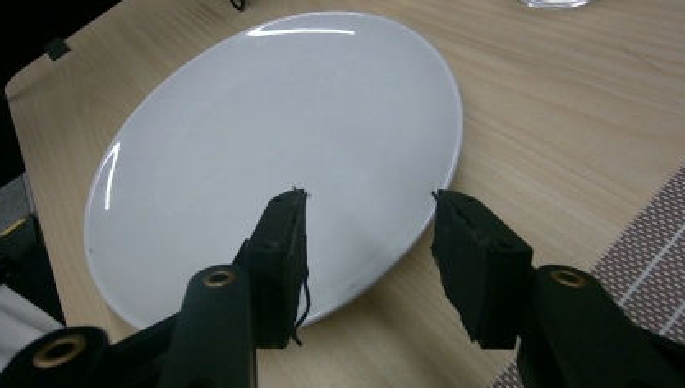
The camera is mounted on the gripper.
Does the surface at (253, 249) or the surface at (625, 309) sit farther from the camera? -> The surface at (625, 309)
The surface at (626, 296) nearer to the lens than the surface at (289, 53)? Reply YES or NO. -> YES
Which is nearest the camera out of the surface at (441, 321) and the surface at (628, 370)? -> The surface at (628, 370)
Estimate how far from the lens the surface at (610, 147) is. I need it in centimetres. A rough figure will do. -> Approximately 15cm
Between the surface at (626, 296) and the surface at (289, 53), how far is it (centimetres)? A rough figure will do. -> Approximately 21cm
